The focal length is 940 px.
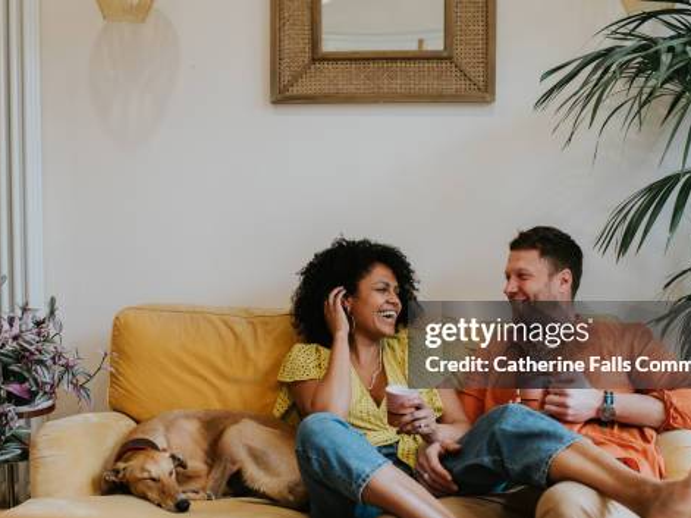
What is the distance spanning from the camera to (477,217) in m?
2.79

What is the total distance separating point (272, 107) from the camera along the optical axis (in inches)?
111

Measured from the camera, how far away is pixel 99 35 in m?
2.85

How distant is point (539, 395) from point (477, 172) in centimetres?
77

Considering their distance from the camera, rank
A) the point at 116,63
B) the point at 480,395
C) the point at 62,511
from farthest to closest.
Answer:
the point at 116,63, the point at 480,395, the point at 62,511

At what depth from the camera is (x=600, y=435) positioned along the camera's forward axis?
7.09 ft

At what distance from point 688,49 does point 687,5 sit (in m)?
0.46

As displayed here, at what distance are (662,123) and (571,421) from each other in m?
0.92

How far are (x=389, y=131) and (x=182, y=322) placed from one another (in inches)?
32.6

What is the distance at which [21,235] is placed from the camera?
287cm

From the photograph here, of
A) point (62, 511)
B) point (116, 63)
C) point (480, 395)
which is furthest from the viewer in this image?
point (116, 63)

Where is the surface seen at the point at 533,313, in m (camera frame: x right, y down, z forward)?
(0.47, 0.14, 2.37)

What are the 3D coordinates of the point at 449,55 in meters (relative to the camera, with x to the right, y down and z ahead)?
(0.30, -0.59, 2.71)

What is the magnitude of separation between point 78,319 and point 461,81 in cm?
140

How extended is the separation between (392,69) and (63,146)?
1049 millimetres

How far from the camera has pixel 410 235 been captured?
2815 mm

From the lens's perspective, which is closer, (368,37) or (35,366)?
(35,366)

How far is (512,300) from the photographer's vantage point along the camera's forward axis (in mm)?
2384

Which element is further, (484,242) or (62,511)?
(484,242)

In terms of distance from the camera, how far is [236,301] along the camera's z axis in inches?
113

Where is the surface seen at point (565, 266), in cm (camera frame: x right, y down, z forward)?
(56, 2, 239)

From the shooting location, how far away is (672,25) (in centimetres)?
250
